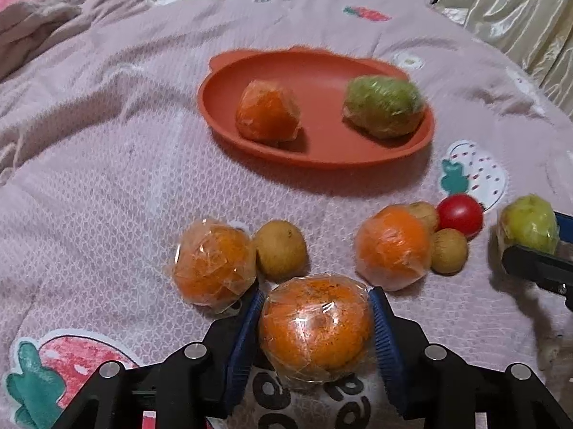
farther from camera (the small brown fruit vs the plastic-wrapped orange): small brown fruit
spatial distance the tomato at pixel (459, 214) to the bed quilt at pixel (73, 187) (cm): 23.0
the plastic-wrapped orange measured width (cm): 4.0
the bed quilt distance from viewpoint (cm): 12.8
